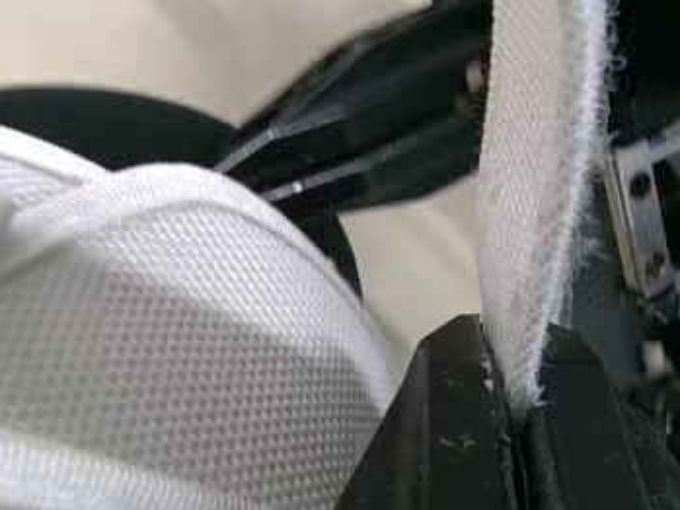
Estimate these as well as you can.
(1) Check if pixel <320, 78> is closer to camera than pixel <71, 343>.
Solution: no
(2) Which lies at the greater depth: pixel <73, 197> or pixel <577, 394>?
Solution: pixel <73, 197>
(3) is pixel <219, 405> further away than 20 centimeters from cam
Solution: no
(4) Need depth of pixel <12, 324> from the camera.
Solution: around 9.2 centimeters
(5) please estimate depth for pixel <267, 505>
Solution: around 9.4 centimeters
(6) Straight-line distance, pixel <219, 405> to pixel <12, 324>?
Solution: around 2.6 centimeters
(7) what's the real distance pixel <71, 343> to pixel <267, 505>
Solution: around 3.0 centimeters
